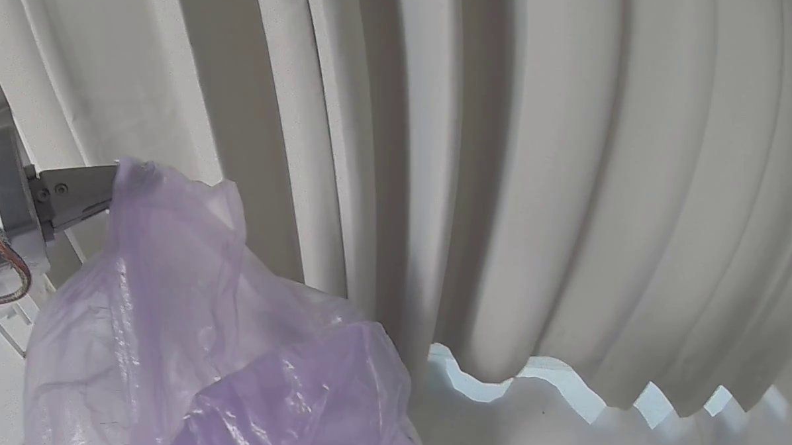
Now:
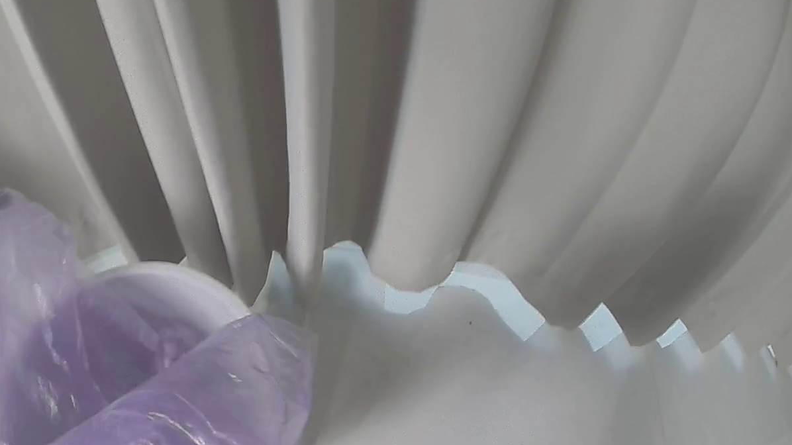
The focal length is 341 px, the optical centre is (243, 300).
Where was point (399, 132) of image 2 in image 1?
[488, 263]
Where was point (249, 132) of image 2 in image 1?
[379, 266]
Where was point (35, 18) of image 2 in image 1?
[228, 168]
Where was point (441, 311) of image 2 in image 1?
[517, 402]
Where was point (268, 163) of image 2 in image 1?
[387, 287]
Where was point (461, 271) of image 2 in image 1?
[534, 364]
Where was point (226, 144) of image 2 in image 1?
[367, 277]
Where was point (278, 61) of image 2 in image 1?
[403, 213]
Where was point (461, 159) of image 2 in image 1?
[535, 282]
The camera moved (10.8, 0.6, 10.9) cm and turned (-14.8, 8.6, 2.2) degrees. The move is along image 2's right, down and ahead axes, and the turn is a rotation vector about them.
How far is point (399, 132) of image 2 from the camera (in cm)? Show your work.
Match in image 1: (488, 263)
Lens distortion: too large to triangulate
Depth by eye ≈ 32.5 cm
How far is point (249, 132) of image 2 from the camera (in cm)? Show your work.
Match in image 1: (379, 266)
Lens distortion: too large to triangulate
Depth by eye ≈ 33.1 cm
